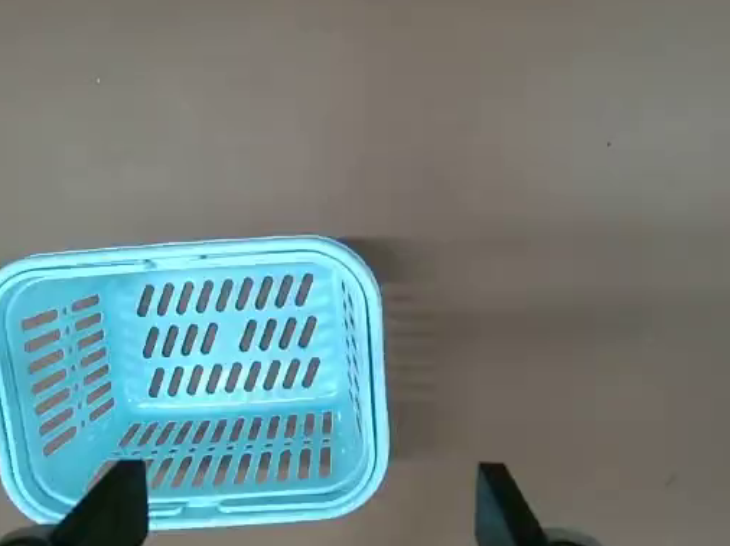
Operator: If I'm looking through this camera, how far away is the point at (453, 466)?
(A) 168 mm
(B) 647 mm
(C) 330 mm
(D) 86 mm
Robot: B
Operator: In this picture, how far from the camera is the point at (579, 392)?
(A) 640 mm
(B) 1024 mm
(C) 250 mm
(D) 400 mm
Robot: A
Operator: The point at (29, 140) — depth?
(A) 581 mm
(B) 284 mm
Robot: A
